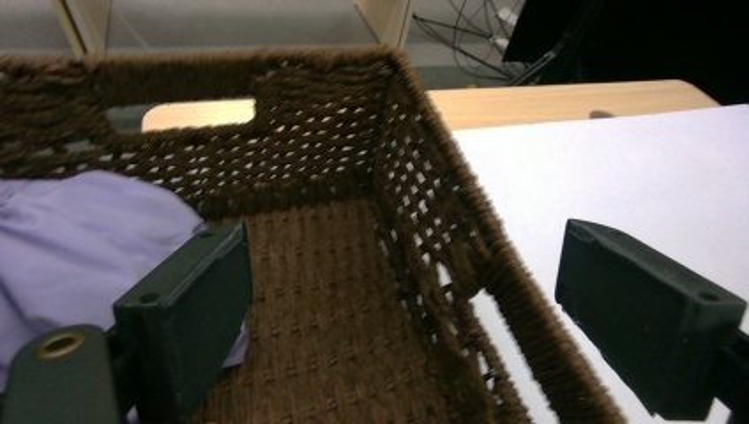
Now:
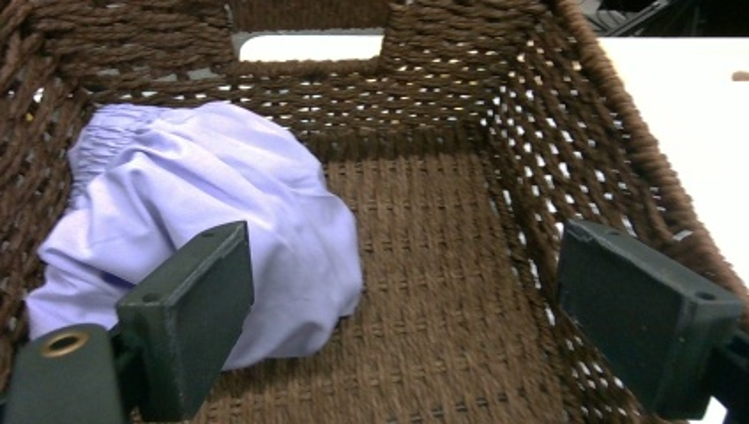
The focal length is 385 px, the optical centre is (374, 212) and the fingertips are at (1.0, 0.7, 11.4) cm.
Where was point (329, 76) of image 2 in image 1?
[211, 140]
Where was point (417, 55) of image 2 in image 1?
[291, 117]
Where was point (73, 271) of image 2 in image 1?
out of view
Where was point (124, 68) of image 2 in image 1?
out of view
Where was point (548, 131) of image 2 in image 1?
[408, 174]
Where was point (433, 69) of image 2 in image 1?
[310, 127]
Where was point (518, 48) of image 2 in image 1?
[380, 105]
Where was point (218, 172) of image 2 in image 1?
[76, 238]
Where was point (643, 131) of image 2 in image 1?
[463, 169]
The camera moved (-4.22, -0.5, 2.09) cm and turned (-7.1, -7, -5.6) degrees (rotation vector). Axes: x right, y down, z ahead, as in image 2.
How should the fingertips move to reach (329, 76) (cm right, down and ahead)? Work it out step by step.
In image 1: (211, 140)
Lens distortion: small
Corrected for the turn = (211, 140) rotated by (7.1, 7, 5.6) degrees = (269, 80)
Parallax in x = 269 - 329 = -60 px
Pixels from centre = 269 - 374 = -105 px
Depth = (focal length · move right - pixels from centre · move ahead) / parallax = (385 · (-4.22) - (-105) · 2.09) / (-60) = (-1624.7 - (-219.45)) / (-60) = -1405.25 / (-60) = 23.4 cm
Right of the camera = (x - centre x) · depth / focal length = (329 - 374) · 23.4 / 385 = -2.7 cm
Down from the camera = (y - centre y) · depth / focal length = (76 - 212) · 23.4 / 385 = -8.3 cm
Offset = (right, down, depth) - fingertips = (-2.7, -8.3, 23.4) - (1.0, 0.7, 11.4) = (-3.7, -9.0, 12.0) cm
Between the fingers? no
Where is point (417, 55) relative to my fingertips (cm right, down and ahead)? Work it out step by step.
In image 1: (291, 117)
Lens distortion: small
Corrected for the turn = (291, 117) rotated by (7.1, 7, 5.6) degrees = (349, 61)
Parallax in x = 349 - 417 = -68 px
Pixels from centre = 349 - 374 = -25 px
Depth = (focal length · move right - pixels from centre · move ahead) / parallax = (385 · (-4.22) - (-25) · 2.09) / (-68) = (-1624.7 - (-52.25)) / (-68) = -1572.45 / (-68) = 23.1 cm
Right of the camera = (x - centre x) · depth / focal length = (417 - 374) · 23.1 / 385 = 2.6 cm
Down from the camera = (y - centre y) · depth / focal length = (55 - 212) · 23.1 / 385 = -9.4 cm
Offset = (right, down, depth) - fingertips = (2.6, -9.4, 23.1) - (1.0, 0.7, 11.4) = (1.6, -10.1, 11.7) cm
Between the fingers? no
